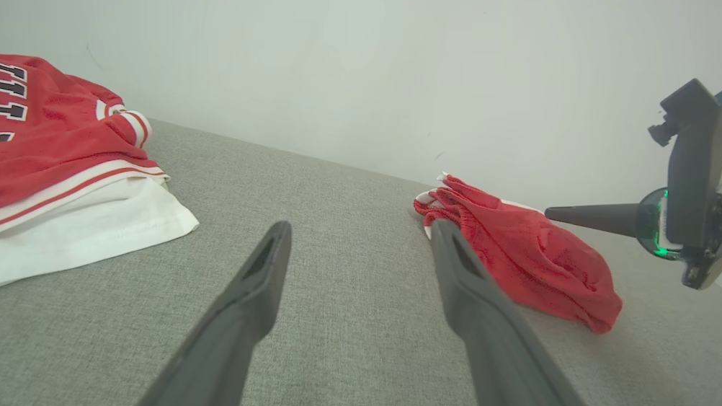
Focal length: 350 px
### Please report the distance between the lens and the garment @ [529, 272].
Estimated at 11.1 inches.

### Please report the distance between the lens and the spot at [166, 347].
Estimated at 7.1 inches.

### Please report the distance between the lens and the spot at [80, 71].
Estimated at 21.1 inches.

